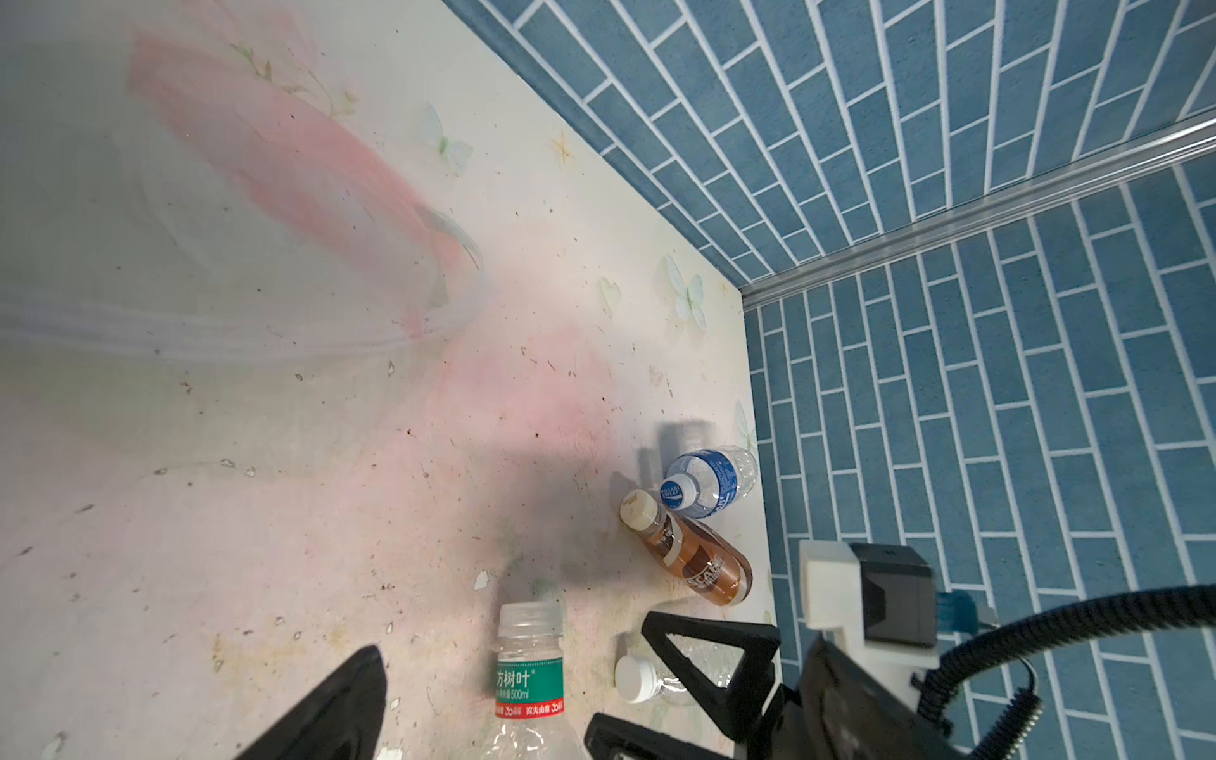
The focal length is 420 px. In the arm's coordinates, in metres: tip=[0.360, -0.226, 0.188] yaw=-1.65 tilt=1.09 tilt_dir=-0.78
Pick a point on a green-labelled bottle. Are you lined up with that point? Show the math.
Green-labelled bottle: pixel (527, 684)
Where the gripper would land if it went straight down: (296, 605)
Error right in the image ≈ 0.111 m
Error up in the image ≈ -0.047 m
Image right, in the arm's axes = (cos(yaw), sin(yaw)) = (cos(-1.65), sin(-1.65)) = (-0.079, -0.997)
Image up, in the arm's axes = (-sin(yaw), cos(yaw)) = (0.997, -0.079)
Move = error right × image right + error up × image up = 0.111 × (-0.079, -0.997) + (-0.047) × (0.997, -0.079) = (-0.056, -0.107) m
Goal = tip + move = (0.360, -0.226) + (-0.056, -0.107) = (0.304, -0.333) m
Length of the move = √((-0.056)² + (-0.107)²) = 0.121 m
Lined up (within 0.02 m)? 0.121 ≥ 0.02, so no
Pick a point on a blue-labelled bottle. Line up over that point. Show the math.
Blue-labelled bottle: pixel (714, 480)
Where the gripper would land if it went straight down: (296, 605)
Error right in the image ≈ 0.331 m
Error up in the image ≈ 0.081 m
Image right, in the arm's axes = (cos(yaw), sin(yaw)) = (cos(-1.65), sin(-1.65)) = (-0.079, -0.997)
Image up, in the arm's axes = (-sin(yaw), cos(yaw)) = (0.997, -0.079)
Move = error right × image right + error up × image up = 0.331 × (-0.079, -0.997) + 0.081 × (0.997, -0.079) = (0.055, -0.336) m
Goal = tip + move = (0.360, -0.226) + (0.055, -0.336) = (0.415, -0.562) m
Length of the move = √(0.055² + (-0.336)²) = 0.340 m
Lined up already (within 0.02 m)? 0.340 ≥ 0.02, so no
